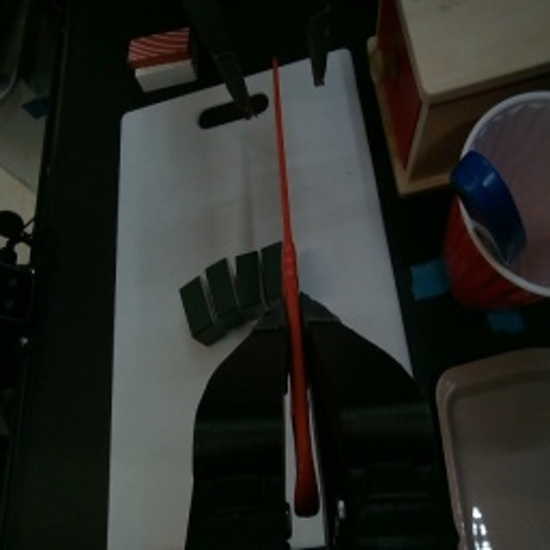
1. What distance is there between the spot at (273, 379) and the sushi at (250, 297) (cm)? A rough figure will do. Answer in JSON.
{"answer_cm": 20}
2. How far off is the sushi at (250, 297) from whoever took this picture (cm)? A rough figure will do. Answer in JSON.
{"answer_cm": 28}
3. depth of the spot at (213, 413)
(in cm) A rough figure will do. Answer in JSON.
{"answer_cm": 7}
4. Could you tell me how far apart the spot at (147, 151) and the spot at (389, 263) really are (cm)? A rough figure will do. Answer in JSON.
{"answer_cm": 28}
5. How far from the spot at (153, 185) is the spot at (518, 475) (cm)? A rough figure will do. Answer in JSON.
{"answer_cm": 39}
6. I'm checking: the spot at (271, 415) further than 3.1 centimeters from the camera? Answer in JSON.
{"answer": true}
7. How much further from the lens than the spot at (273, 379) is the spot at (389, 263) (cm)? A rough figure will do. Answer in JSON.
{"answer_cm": 22}
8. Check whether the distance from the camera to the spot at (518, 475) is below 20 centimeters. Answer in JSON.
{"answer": false}
